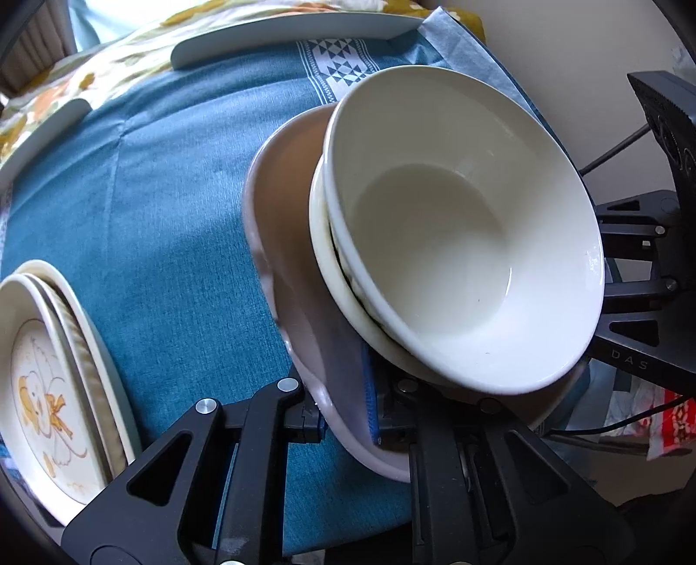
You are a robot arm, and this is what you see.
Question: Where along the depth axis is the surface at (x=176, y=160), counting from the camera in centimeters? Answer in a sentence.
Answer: The camera sees the surface at (x=176, y=160) at a depth of 15.1 cm.

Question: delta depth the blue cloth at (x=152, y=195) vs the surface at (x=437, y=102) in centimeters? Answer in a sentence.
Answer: The camera's distance to the blue cloth at (x=152, y=195) is greater than its distance to the surface at (x=437, y=102) by 4.3 cm.

